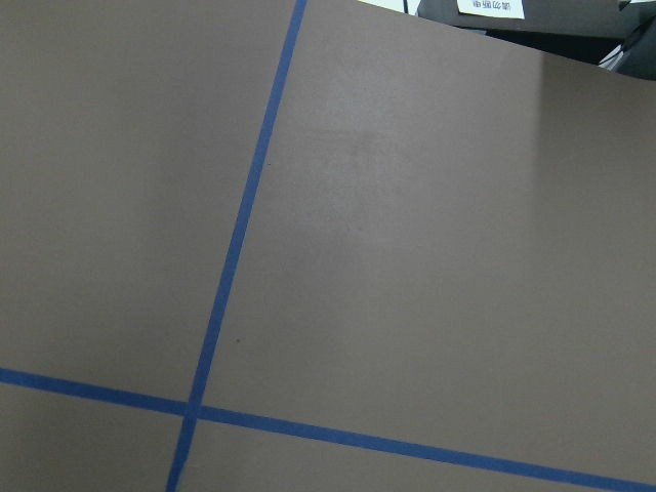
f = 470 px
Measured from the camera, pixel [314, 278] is 0.394 metres away.
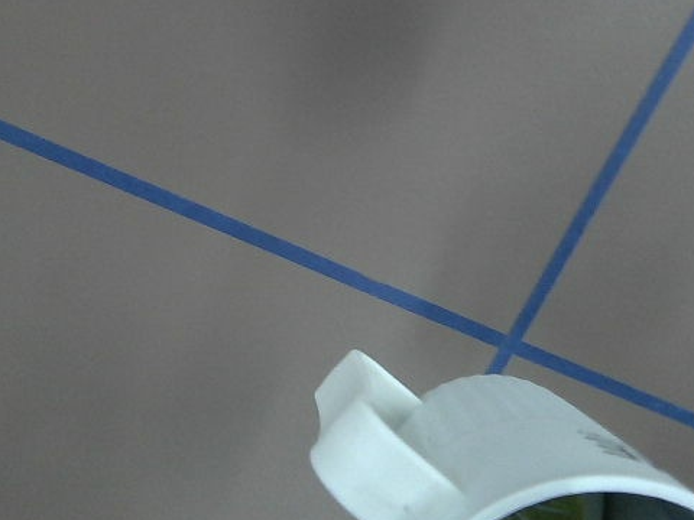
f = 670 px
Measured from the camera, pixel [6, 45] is 0.340 metres away.
